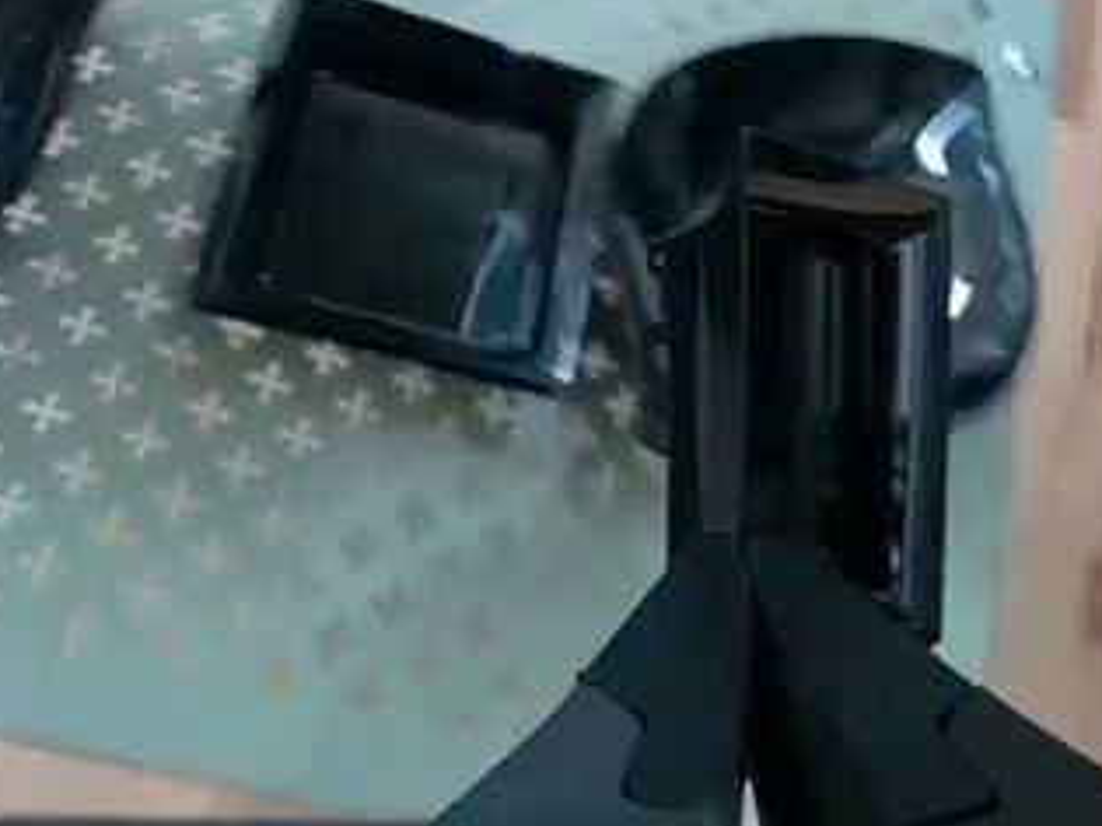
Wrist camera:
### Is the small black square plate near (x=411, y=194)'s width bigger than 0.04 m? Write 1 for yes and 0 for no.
1

